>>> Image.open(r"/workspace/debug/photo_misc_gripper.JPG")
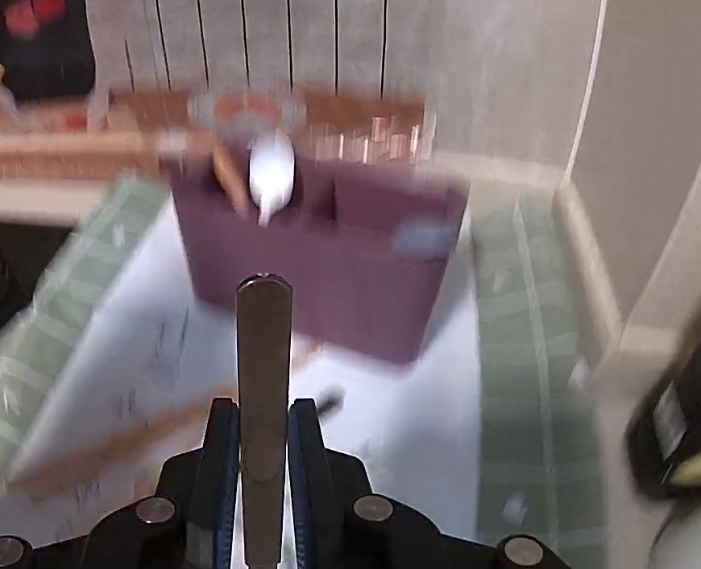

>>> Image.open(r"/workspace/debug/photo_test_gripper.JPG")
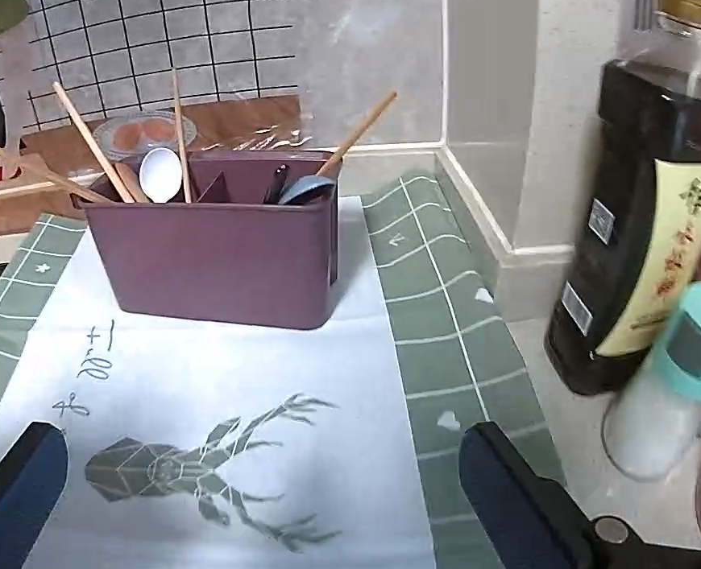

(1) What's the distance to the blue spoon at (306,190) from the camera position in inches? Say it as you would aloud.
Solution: twelve inches
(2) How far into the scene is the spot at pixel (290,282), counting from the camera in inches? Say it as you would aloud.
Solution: fourteen inches
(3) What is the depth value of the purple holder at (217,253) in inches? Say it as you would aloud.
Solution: thirteen inches
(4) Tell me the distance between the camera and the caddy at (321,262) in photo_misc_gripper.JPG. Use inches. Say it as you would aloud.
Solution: twelve inches
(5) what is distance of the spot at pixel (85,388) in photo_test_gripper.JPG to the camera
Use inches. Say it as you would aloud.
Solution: thirteen inches
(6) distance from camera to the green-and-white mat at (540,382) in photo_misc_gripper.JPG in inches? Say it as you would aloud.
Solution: thirteen inches
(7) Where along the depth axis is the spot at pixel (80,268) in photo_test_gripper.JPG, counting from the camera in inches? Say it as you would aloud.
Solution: seventeen inches
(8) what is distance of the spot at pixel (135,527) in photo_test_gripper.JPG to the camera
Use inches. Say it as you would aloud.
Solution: nine inches
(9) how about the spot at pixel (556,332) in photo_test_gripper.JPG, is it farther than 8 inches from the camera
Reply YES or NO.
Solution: YES
